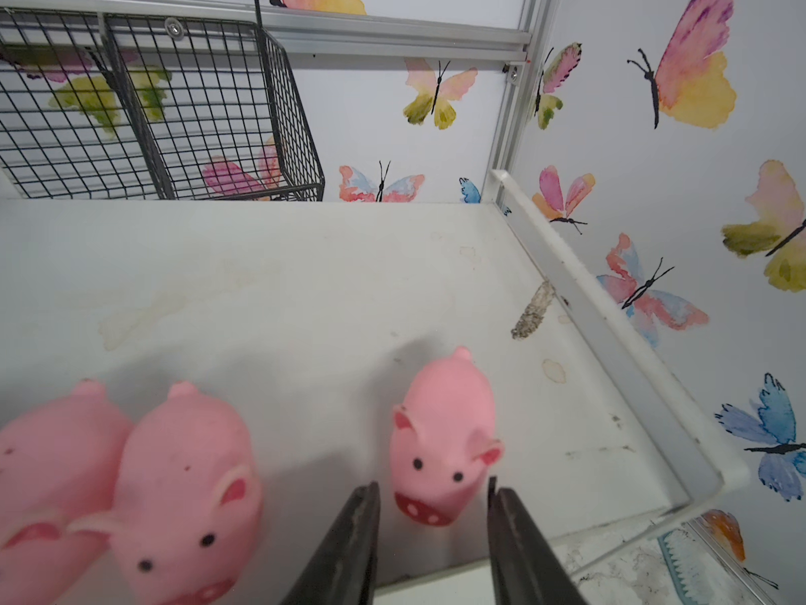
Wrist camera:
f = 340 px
Q1. How far apart are the jaw tips and the pink pig at [181, 522]? A rough figure will do. Tell me briefly.
A1. 6 cm away.

